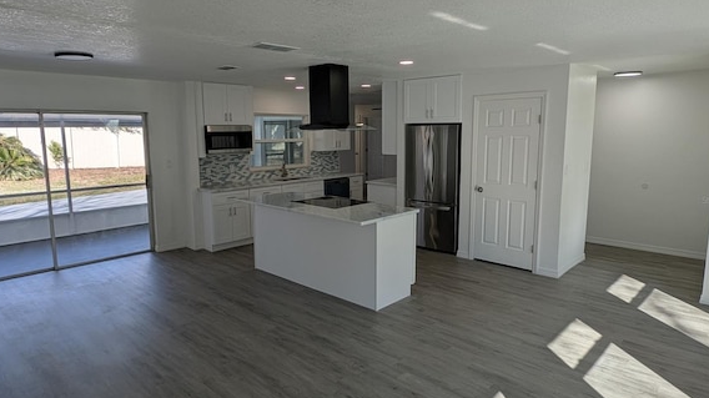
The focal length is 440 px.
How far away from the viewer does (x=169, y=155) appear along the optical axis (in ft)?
20.4

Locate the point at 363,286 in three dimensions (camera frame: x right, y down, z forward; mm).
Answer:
(87, 833, 4174)

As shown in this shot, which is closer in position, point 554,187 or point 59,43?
point 59,43

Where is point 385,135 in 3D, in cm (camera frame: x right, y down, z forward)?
(44, -92, 636)

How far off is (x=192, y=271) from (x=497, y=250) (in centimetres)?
377

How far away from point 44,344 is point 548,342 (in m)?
4.00

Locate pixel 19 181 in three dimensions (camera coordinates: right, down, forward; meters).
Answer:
(-3.99, -0.21, 5.10)

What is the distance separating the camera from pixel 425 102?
230 inches

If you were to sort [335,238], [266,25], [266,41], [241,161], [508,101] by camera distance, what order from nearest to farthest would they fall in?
[266,25]
[266,41]
[335,238]
[508,101]
[241,161]

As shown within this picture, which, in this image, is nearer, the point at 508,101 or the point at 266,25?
the point at 266,25

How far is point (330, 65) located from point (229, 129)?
8.23 feet

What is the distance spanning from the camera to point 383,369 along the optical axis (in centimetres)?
308

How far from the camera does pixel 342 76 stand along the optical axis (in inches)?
185

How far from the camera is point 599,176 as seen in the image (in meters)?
6.39

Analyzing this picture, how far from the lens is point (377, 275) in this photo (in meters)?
4.06

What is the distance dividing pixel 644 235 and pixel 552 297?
2.69 metres

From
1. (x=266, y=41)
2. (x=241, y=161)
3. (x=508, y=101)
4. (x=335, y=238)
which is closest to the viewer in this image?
(x=266, y=41)

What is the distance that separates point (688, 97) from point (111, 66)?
685 centimetres

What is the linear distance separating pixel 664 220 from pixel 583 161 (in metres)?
1.71

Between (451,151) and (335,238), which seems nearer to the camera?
(335,238)

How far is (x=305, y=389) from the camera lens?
9.31 ft

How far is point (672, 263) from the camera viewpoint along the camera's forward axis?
554 cm

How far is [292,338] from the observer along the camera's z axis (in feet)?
11.6
